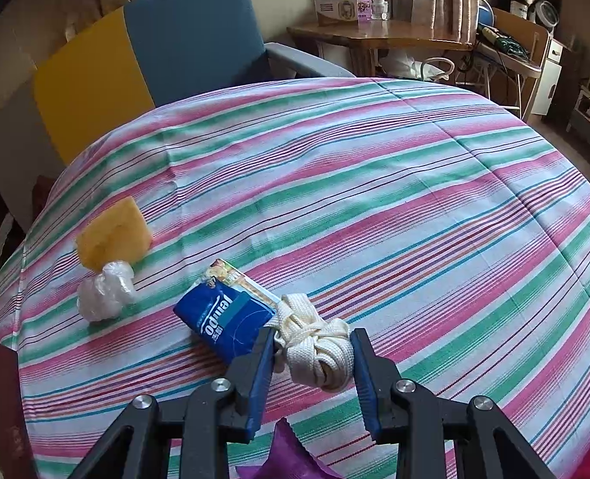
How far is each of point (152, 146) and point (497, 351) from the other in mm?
417

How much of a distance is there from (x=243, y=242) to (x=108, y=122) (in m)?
0.772

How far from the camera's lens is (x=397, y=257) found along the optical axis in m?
0.189

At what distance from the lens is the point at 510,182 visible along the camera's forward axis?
21.7cm

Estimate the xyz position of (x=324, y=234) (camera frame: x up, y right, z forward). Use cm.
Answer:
(0.4, 2.3, 21.1)

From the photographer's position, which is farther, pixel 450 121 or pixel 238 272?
pixel 450 121

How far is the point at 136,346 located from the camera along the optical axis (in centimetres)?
17.8

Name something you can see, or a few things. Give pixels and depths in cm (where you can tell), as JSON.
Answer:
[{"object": "crumpled clear bag", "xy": [104, 293]}, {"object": "blue Tempo tissue pack", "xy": [227, 316], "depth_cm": 15.4}, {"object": "purple pouch", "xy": [292, 476], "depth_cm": 8.6}, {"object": "dark red box", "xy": [10, 415]}, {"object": "striped tablecloth", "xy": [400, 204], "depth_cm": 21.8}]

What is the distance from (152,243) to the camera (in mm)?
240

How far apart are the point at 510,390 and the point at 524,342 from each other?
0.038 metres

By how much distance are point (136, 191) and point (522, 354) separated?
419 mm

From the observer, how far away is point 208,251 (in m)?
0.221

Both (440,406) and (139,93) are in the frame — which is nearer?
(440,406)

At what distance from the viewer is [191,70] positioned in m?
0.631

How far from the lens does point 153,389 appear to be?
15.5cm

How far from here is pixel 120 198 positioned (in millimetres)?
282

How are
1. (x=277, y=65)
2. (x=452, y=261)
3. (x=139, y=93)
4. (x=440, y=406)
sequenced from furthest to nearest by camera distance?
(x=277, y=65) → (x=139, y=93) → (x=452, y=261) → (x=440, y=406)

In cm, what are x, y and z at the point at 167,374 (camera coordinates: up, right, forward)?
(-9.7, -9.6, 16.2)
